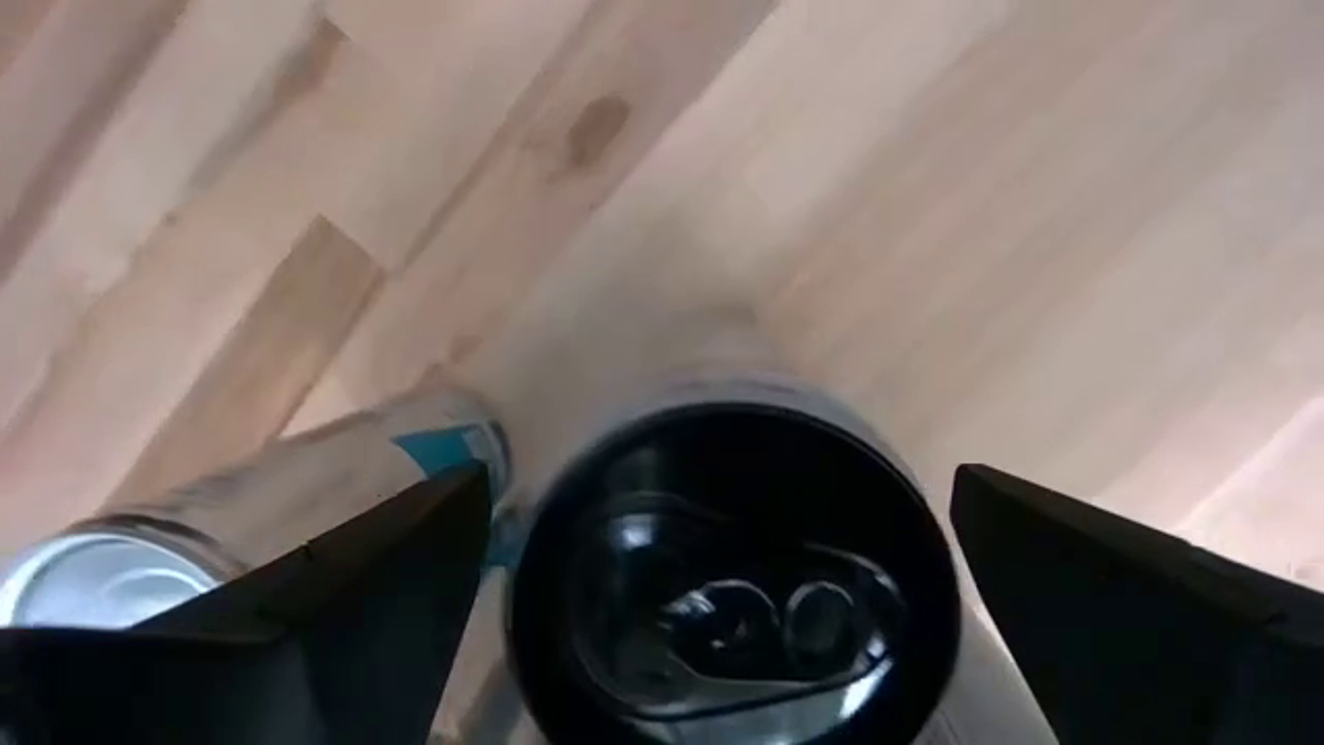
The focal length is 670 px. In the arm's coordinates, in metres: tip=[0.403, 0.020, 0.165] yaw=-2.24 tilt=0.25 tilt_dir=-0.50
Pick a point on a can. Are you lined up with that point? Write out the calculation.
Can: pixel (154, 551)
Where the gripper would land: (720, 383)
Offset right in the image: about -0.095 m
Offset up in the image: about -0.010 m
Image right, in the arm's axes = (cos(yaw), sin(yaw)) = (cos(-2.24), sin(-2.24)) = (-0.620, -0.784)
Image up, in the arm's axes = (-sin(yaw), cos(yaw)) = (0.784, -0.620)
Move = offset right * image right + offset up * image up = -0.095 * (-0.620, -0.784) + (-0.010) * (0.784, -0.620) = (0.051, 0.081) m
Target = tip + move = (0.403, 0.020) + (0.051, 0.081) = (0.454, 0.101) m
Distance to move = sqrt(0.051^2 + 0.081^2) = 0.096 m
Lined up (within 0.02 m)? 0.096 >= 0.02, so no
